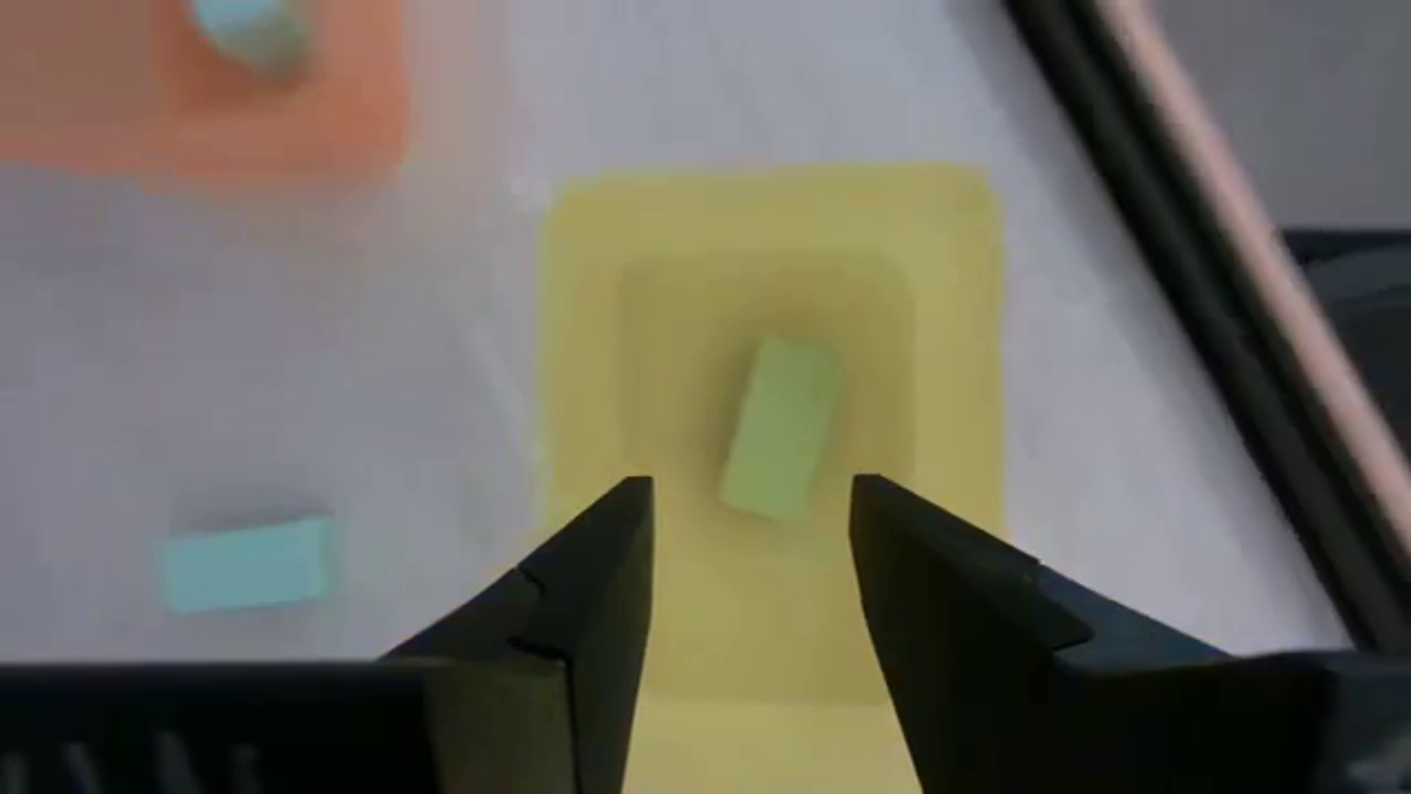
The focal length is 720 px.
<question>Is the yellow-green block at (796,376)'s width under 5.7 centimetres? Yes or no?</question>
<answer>yes</answer>
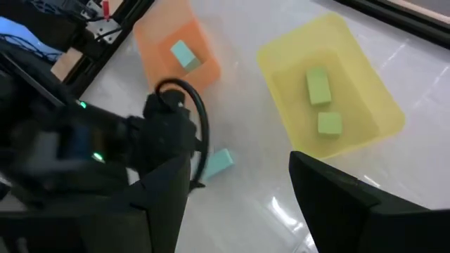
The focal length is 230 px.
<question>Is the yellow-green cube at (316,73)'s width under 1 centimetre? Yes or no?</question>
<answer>no</answer>
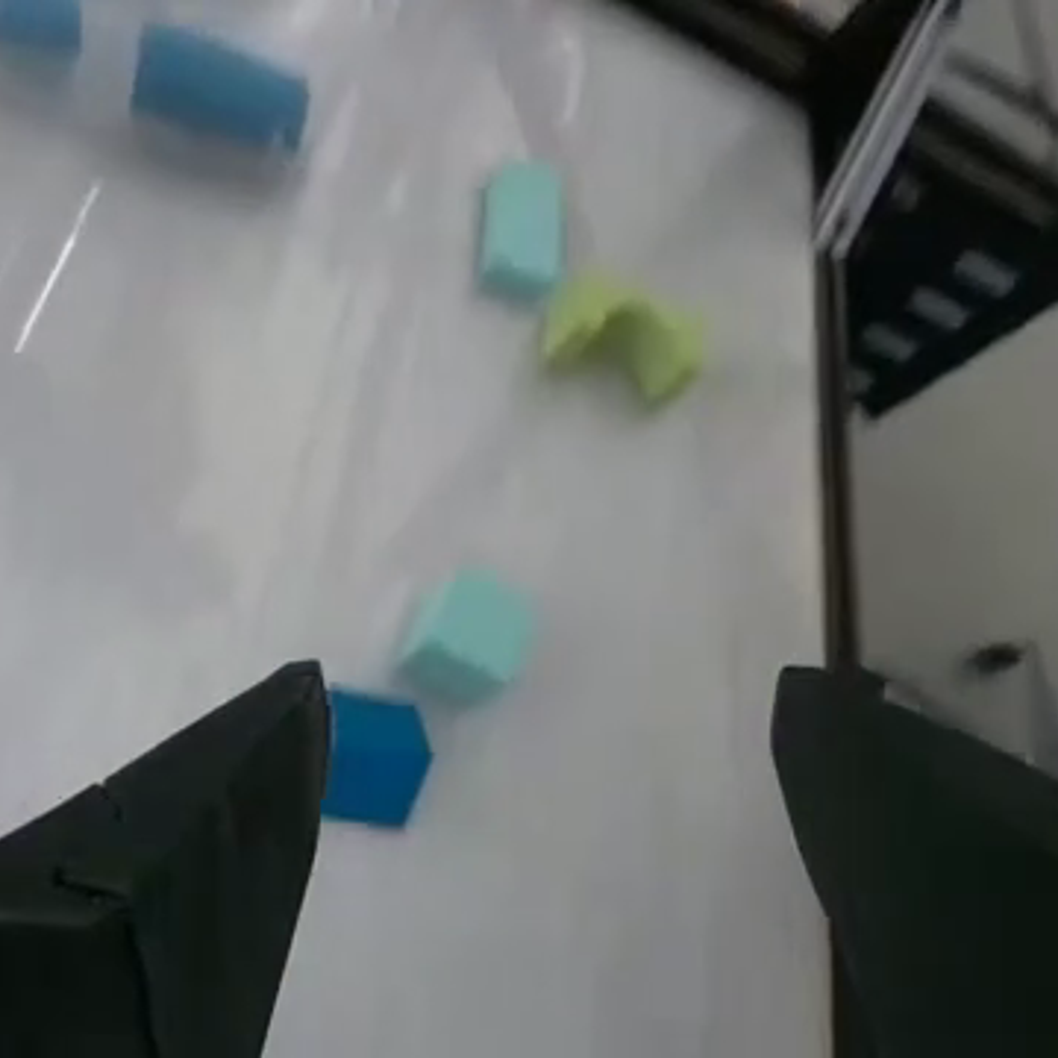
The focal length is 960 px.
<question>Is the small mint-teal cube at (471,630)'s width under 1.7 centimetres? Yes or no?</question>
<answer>no</answer>
